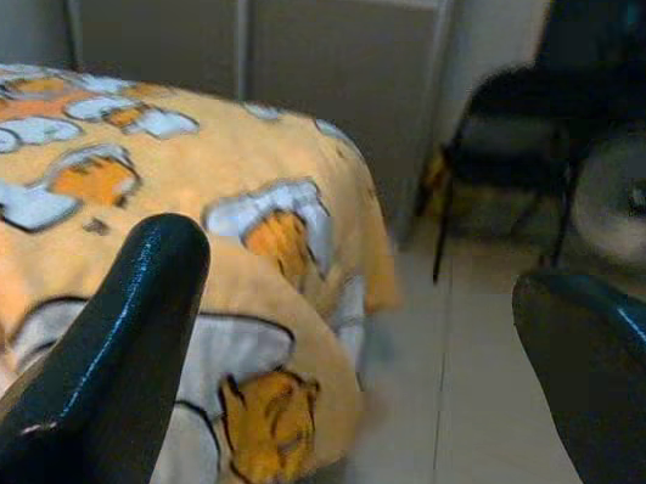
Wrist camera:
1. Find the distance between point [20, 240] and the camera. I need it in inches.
Around 14.6 inches
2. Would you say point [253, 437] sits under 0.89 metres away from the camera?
Yes
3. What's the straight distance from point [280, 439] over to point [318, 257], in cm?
Around 21.9 centimetres
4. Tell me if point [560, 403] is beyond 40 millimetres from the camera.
Yes
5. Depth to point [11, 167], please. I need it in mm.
Around 582 millimetres
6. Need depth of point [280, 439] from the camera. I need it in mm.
Around 471 millimetres
